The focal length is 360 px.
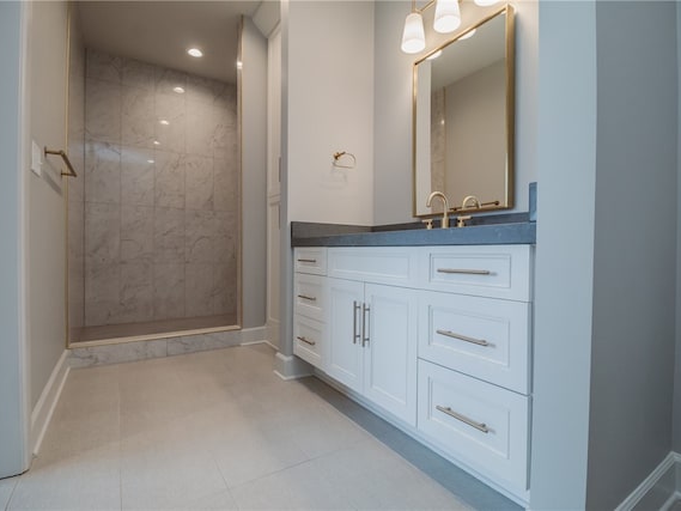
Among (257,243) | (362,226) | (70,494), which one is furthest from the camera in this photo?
(257,243)

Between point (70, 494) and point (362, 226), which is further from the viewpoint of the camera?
point (362, 226)

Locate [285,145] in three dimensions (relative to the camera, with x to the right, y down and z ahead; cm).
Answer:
(-34, -68, 223)

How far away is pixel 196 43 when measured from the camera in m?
3.43

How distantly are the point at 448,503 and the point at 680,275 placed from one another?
1049 mm

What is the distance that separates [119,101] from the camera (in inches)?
145

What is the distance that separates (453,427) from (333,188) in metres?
1.63

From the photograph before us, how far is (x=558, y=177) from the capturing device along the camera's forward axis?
838mm

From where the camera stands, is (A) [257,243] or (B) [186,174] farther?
(B) [186,174]

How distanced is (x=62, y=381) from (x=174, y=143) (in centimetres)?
264

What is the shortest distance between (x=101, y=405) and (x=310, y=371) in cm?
113

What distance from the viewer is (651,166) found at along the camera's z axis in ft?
3.28

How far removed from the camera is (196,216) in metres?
4.06

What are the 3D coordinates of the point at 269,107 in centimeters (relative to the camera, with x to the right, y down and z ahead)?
(-61, -130, 314)

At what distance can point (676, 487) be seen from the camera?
115cm

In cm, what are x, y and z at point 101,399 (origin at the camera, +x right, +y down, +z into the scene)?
(-129, 77, 196)

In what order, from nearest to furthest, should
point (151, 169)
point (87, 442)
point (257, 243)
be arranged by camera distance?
point (87, 442) → point (257, 243) → point (151, 169)

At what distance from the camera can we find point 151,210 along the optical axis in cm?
383

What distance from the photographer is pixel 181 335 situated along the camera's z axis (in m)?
2.86

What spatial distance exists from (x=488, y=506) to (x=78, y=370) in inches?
103

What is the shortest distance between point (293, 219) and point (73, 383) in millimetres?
1658

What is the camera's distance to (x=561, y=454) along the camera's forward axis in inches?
33.2

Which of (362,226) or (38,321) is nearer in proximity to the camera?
(38,321)
